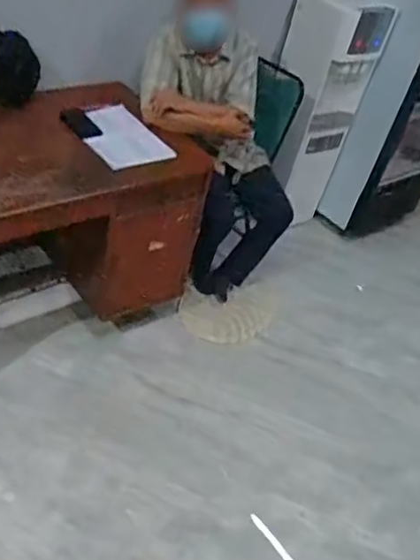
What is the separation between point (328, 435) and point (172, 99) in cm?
127.2

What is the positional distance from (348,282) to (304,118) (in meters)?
0.733

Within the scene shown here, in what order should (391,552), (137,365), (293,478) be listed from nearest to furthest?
(391,552)
(293,478)
(137,365)

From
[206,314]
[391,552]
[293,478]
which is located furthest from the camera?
[206,314]

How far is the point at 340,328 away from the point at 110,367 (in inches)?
41.17

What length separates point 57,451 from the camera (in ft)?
5.889

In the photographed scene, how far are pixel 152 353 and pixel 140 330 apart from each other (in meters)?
0.113

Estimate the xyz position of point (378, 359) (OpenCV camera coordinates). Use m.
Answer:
(0.694, 0.352, 2.347)

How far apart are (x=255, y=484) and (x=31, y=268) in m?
1.187

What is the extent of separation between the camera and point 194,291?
7.821 ft

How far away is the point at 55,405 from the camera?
1.918 metres

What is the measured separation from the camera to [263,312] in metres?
2.449

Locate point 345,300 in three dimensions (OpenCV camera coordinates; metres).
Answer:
(0.601, 0.117, 2.580)

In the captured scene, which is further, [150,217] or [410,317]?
[410,317]

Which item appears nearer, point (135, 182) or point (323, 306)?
point (135, 182)

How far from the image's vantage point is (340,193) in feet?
9.522

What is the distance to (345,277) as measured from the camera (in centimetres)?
268.5

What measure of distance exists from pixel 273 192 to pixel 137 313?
2.492ft

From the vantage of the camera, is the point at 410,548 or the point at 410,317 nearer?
the point at 410,548

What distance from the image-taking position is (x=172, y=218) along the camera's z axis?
2045 mm

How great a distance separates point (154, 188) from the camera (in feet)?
6.482

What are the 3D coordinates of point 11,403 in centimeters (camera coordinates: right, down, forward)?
(-72.1, 44.8, 188.9)

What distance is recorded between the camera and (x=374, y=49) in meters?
2.559
